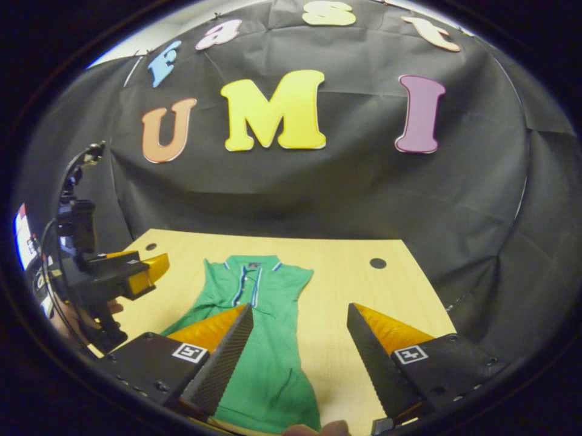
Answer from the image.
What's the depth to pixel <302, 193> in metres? 0.645
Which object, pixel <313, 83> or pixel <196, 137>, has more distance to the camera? pixel <196, 137>
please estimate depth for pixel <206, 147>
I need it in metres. 0.621
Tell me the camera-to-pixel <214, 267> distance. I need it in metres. 0.535
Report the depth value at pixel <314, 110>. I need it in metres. 0.493
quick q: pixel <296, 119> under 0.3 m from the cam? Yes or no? no
